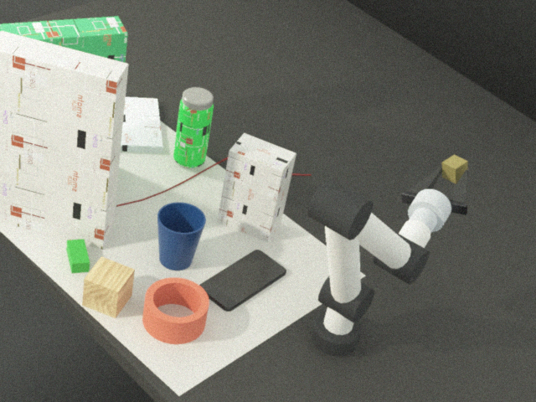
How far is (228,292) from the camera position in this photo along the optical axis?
5.881ft

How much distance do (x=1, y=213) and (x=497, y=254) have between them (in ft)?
2.914

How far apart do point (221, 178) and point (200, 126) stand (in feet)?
0.382

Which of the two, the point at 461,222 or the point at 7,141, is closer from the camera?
the point at 7,141

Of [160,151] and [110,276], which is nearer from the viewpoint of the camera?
[110,276]

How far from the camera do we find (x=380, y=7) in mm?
2579

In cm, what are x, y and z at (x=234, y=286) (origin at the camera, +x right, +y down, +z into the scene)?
(-5.6, 14.1, 180.7)

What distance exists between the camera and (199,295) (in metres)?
1.721

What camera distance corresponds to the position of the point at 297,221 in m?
1.976

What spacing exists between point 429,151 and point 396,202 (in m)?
0.199

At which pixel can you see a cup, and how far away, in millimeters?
[177, 244], 1775 millimeters

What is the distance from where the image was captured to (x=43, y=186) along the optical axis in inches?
69.98

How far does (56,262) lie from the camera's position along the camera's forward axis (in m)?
1.794

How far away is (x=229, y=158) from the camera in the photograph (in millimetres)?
1847

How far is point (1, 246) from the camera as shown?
2.741 metres

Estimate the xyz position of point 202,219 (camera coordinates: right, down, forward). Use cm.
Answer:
(-10.9, 3.1, 180.4)

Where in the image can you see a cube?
[454, 168]

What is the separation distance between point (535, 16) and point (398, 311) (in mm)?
794

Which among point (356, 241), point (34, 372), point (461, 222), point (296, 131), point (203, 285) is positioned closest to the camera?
point (356, 241)
